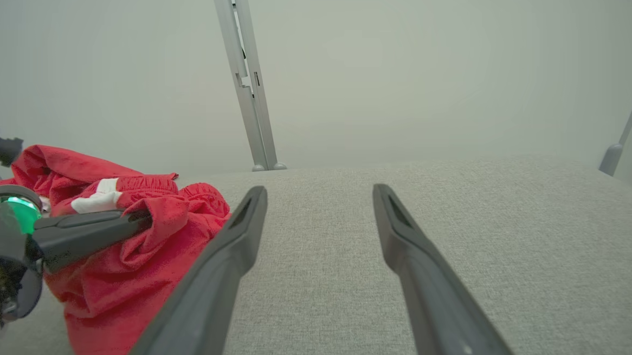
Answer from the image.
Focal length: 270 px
The surface at (383, 207) vs the surface at (66, 176): is the first one farther from the camera? (Y/N)

N

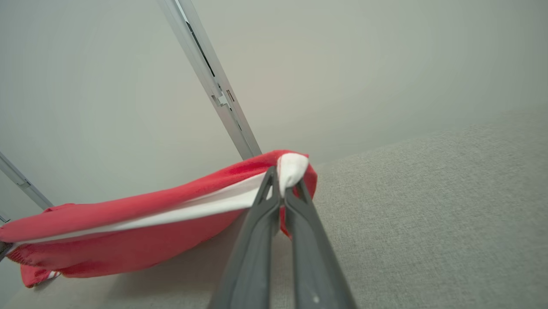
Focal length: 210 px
The surface at (420, 181) vs the surface at (165, 84): is the first one farther from the camera? (Y/N)

N

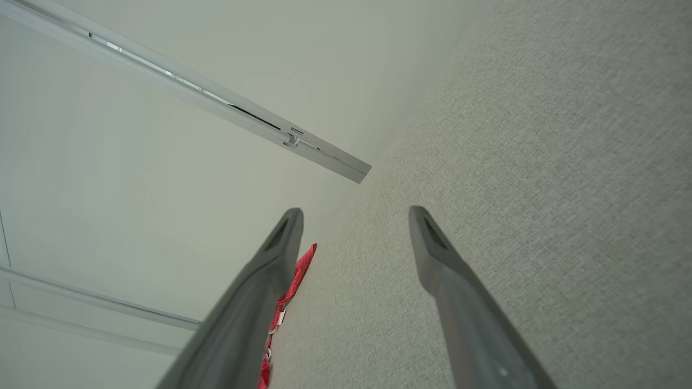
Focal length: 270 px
The surface at (504, 123) vs the surface at (62, 199): is the first one farther from the camera? (Y/N)

N

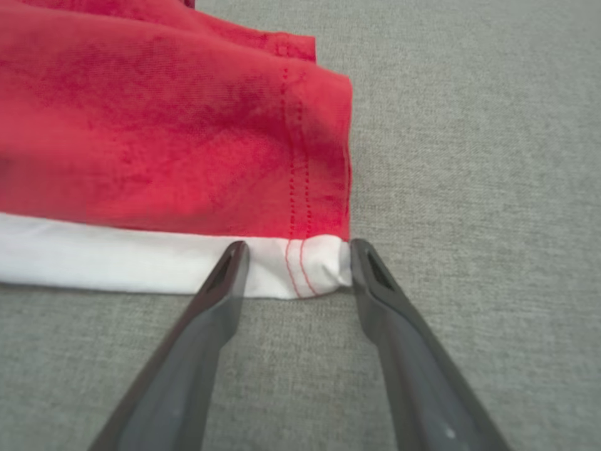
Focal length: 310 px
The surface at (453, 294) vs the surface at (295, 42): is the first one farther from the camera? (Y/N)

N

